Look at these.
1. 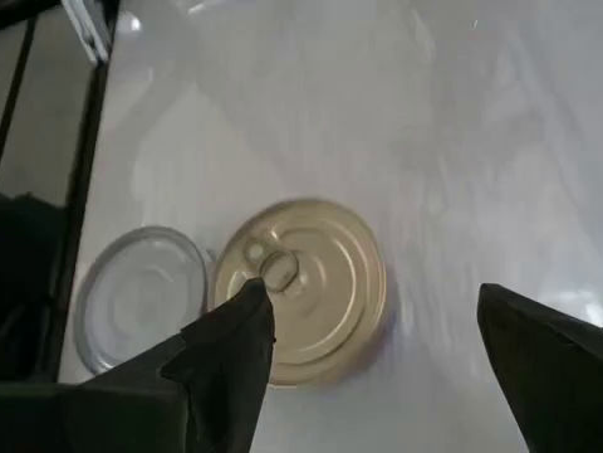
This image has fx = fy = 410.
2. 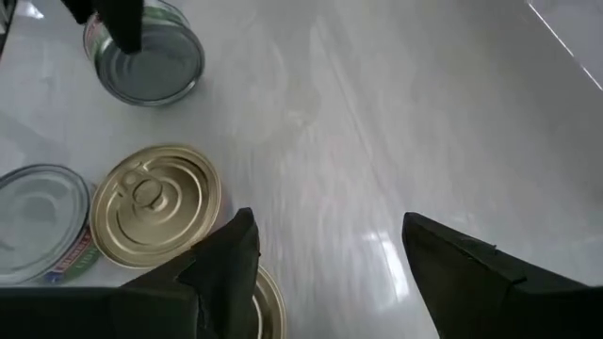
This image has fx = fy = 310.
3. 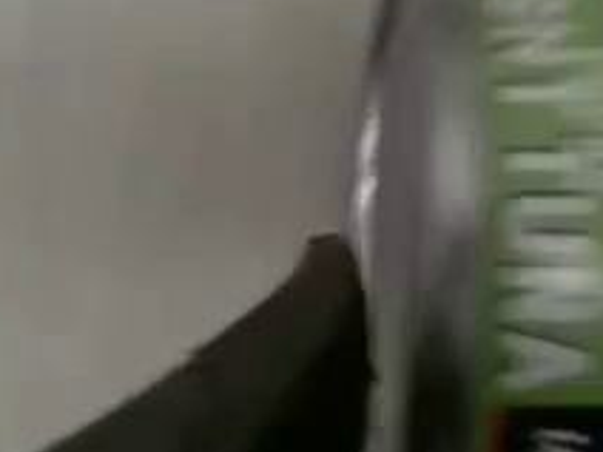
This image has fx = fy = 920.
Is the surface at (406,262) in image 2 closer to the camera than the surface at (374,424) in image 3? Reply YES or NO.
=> NO
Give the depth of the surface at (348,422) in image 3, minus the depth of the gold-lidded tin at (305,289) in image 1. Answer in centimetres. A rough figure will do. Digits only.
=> -9
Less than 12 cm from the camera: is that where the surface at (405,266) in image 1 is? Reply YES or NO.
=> NO
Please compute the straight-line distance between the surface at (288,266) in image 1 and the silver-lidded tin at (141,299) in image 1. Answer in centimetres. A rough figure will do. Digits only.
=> 9
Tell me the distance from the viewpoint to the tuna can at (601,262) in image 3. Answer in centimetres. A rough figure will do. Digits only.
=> 7
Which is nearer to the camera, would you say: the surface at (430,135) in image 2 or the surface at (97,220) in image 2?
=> surface at (97,220) in image 2
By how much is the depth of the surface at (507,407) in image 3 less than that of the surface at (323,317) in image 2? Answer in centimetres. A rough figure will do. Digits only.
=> 13
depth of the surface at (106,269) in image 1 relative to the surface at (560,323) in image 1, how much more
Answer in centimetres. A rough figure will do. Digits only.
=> 17
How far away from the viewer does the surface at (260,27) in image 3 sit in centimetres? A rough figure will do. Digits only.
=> 15
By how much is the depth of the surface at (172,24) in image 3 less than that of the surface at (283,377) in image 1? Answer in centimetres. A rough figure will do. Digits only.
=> 3
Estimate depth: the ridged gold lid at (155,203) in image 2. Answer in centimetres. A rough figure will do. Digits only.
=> 20
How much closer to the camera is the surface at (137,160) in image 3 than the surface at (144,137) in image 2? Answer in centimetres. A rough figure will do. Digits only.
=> 12
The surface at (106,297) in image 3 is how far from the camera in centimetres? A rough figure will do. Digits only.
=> 16
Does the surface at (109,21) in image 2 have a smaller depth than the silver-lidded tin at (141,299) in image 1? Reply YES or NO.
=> YES
